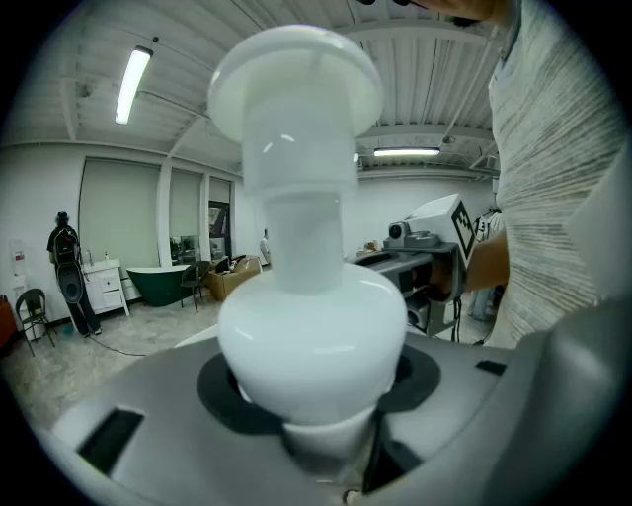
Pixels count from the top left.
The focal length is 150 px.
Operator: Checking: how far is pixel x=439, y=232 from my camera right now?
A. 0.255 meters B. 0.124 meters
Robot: B
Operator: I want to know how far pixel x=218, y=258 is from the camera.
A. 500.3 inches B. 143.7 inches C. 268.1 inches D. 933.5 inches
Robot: B
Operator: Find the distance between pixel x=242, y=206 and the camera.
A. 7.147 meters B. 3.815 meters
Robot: B
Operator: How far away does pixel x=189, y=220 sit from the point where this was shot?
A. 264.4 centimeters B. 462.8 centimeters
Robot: A
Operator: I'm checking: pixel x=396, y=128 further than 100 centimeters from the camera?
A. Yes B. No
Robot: A
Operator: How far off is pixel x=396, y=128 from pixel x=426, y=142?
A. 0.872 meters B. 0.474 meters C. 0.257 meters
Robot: A
